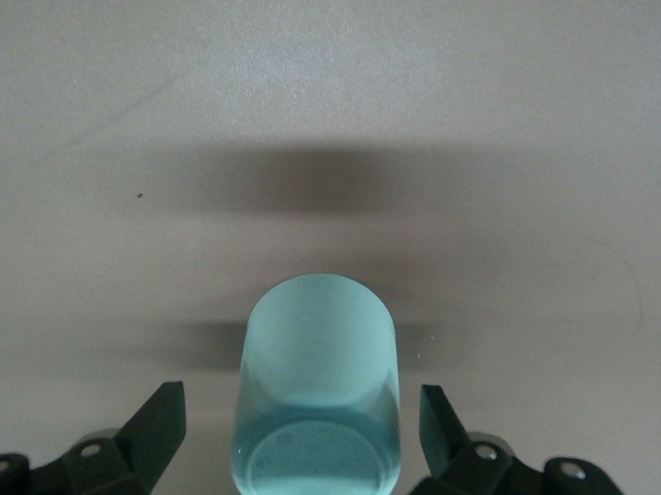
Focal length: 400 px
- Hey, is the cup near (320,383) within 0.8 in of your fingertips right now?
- No
